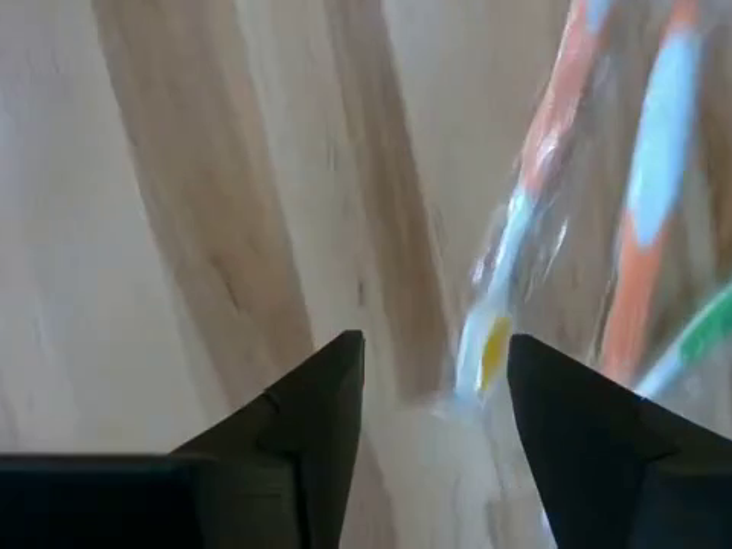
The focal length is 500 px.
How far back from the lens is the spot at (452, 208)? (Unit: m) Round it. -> 0.16 m.
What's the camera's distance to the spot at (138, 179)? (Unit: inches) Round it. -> 6 in.
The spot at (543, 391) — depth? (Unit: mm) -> 84 mm.
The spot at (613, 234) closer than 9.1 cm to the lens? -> No.
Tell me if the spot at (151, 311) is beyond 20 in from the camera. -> No.
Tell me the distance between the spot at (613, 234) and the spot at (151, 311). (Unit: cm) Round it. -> 15 cm.
